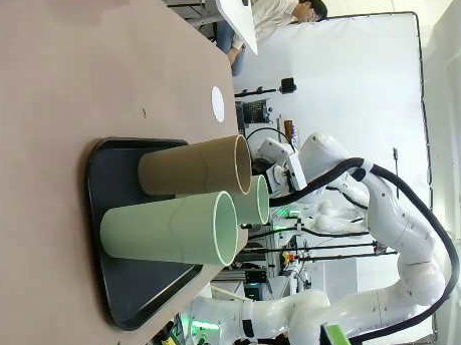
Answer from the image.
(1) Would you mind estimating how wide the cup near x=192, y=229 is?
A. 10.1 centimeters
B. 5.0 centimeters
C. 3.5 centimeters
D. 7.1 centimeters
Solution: D
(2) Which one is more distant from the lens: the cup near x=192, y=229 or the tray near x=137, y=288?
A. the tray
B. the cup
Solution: A
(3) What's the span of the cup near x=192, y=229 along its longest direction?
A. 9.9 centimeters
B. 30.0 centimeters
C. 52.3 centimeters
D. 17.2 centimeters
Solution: D
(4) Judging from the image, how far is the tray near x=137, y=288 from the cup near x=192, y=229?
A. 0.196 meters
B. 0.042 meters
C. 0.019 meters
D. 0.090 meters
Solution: A
